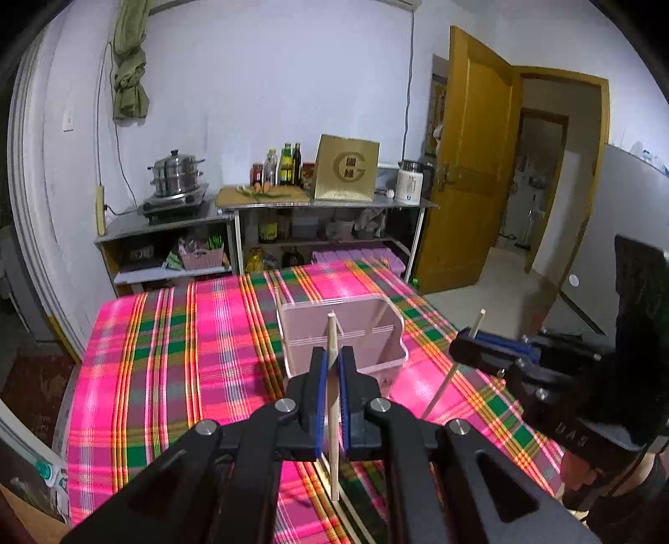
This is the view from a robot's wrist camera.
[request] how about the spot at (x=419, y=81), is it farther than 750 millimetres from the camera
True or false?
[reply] true
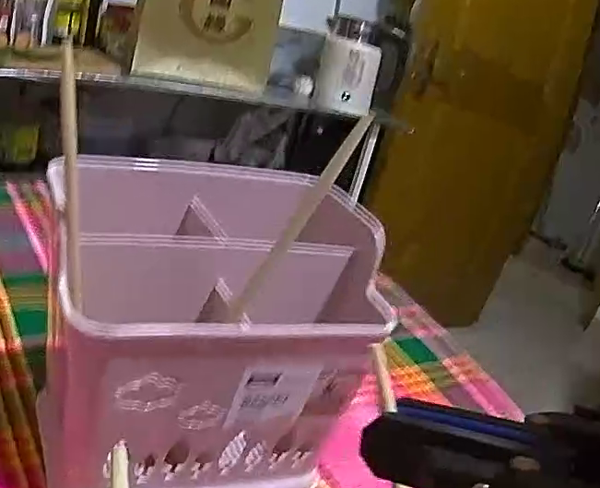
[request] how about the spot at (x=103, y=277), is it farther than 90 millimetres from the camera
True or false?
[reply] true
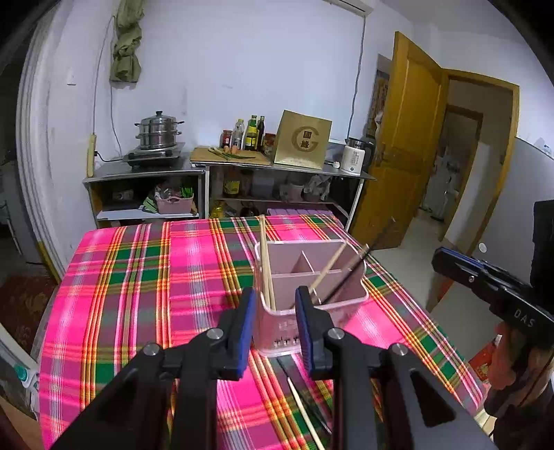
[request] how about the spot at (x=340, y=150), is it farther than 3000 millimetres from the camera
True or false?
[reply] false
